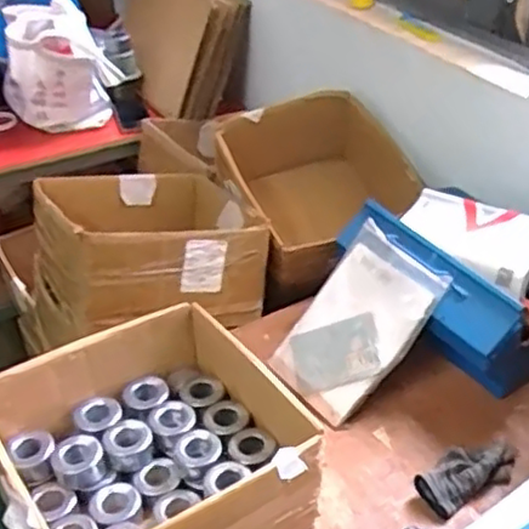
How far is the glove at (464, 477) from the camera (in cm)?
103.4
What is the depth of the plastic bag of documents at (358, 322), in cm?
115.2
